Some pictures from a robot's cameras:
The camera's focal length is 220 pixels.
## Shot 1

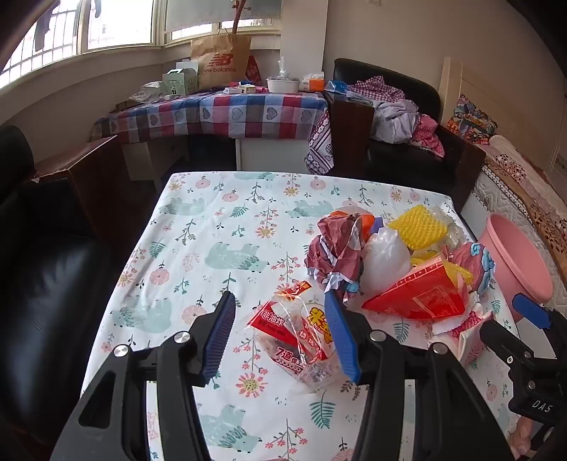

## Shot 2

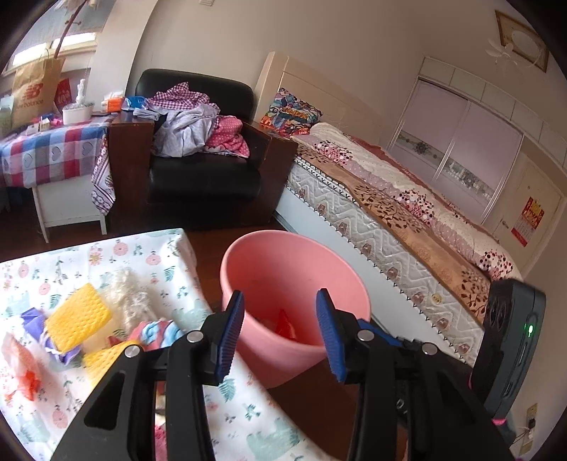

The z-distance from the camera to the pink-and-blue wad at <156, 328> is 0.165 m.
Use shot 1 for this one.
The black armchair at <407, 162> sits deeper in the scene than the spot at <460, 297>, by 0.737 m.
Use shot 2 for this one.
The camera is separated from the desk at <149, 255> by 0.277 m.
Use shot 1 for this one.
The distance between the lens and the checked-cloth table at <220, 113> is 0.815 m.
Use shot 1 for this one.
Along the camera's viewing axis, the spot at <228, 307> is 0.105 m out.
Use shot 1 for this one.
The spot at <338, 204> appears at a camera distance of 0.308 m.
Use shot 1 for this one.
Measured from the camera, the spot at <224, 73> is 0.938 m away.
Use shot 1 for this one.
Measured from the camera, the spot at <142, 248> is 0.219 m away.
